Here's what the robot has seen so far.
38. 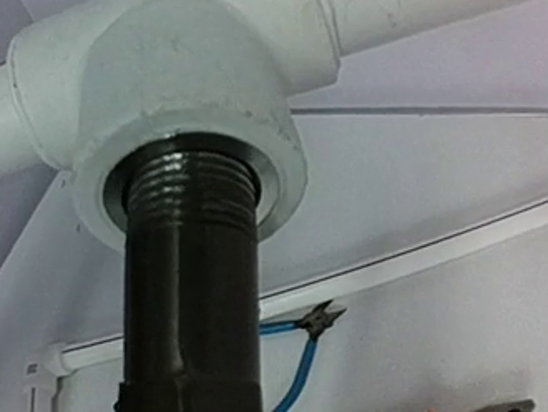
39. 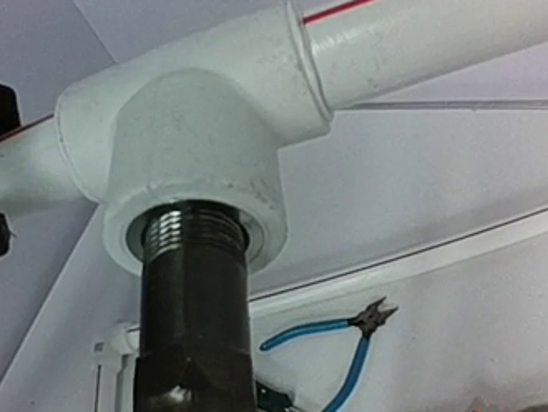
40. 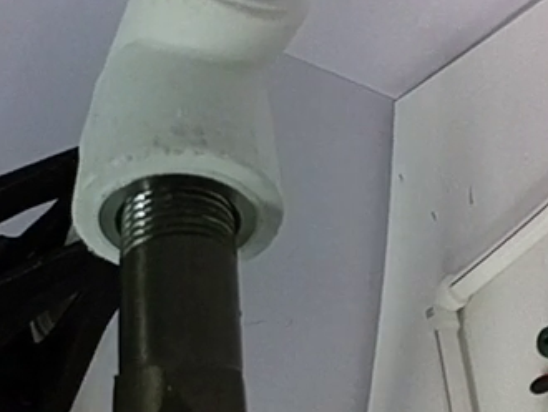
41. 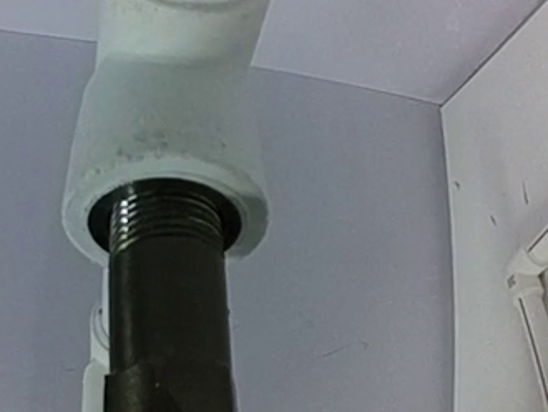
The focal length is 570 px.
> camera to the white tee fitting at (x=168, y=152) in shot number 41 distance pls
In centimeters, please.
8.8 centimeters
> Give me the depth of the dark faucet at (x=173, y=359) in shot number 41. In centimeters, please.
7.7 centimeters
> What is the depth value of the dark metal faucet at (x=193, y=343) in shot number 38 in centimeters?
7.2 centimeters
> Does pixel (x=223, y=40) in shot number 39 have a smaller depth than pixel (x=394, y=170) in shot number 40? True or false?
true
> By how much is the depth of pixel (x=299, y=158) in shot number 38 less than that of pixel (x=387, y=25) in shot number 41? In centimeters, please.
55.6 centimeters
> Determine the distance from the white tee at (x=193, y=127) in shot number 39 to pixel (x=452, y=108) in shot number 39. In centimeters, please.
58.9 centimeters
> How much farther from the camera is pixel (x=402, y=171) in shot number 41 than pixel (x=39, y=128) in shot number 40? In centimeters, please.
16.2 centimeters
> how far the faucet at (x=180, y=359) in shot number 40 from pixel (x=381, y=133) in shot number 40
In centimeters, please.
74.1 centimeters
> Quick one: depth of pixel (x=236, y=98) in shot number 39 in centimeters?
10.9 centimeters
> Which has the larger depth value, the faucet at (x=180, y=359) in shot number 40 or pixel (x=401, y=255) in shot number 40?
pixel (x=401, y=255) in shot number 40
